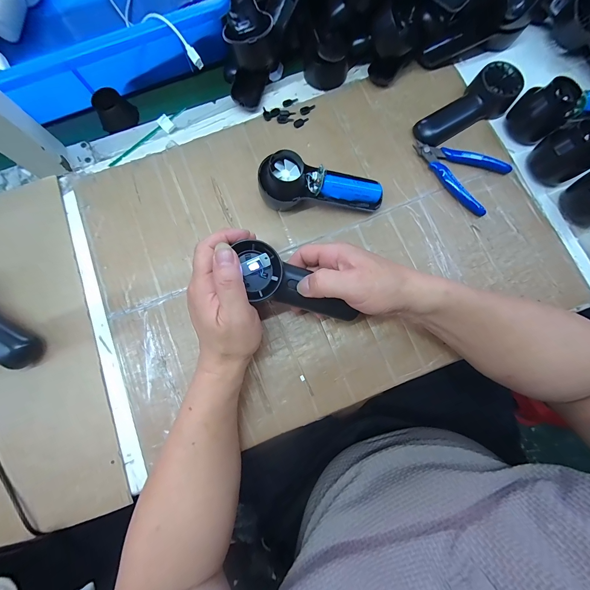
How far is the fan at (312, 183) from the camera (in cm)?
31.7
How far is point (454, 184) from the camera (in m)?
0.338
